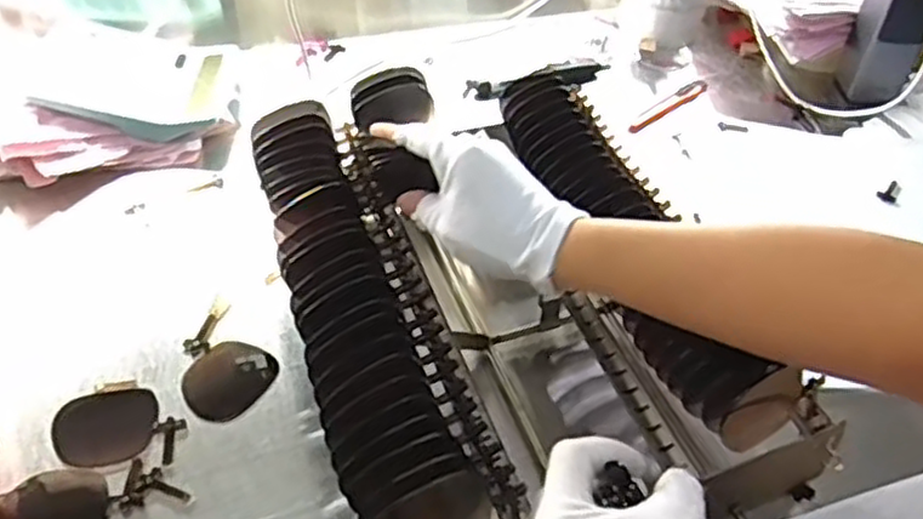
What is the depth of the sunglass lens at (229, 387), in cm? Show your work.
Edge pixels: (263, 349), (195, 416)
Real span ≈ 5.7 cm
Span in the image = √((263 − 195)² + (416 − 349)²) = 95 px
Focal length ≈ 800 px
Distance from the camera = focal length × real span / span in the image = 800 × 5.7 / 95 = 48.0 cm
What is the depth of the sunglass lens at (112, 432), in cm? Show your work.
Edge pixels: (51, 423), (159, 423)
Real span ≈ 6.0 cm
Span in the image = 159 − 51 = 108 px
Distance from the camera = focal length × real span / span in the image = 800 × 6.0 / 108 = 44.4 cm
